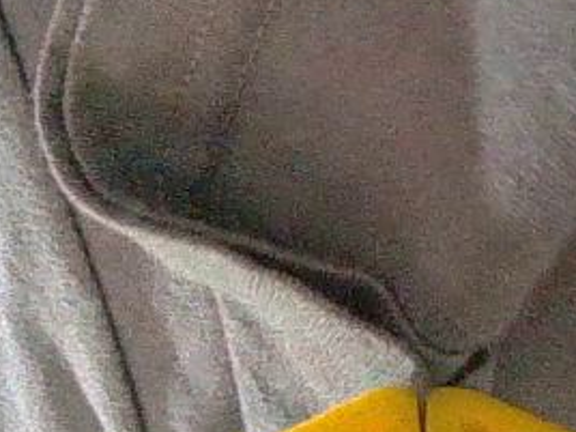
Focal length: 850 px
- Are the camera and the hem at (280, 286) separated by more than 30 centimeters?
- no
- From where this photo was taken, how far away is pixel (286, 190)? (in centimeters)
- 11.4 centimeters
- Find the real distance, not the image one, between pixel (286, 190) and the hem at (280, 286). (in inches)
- 0.5 inches
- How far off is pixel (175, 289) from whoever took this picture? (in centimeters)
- 13.4 centimeters
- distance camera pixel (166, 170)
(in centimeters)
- 12.0 centimeters
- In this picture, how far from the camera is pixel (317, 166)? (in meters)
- 0.111 meters
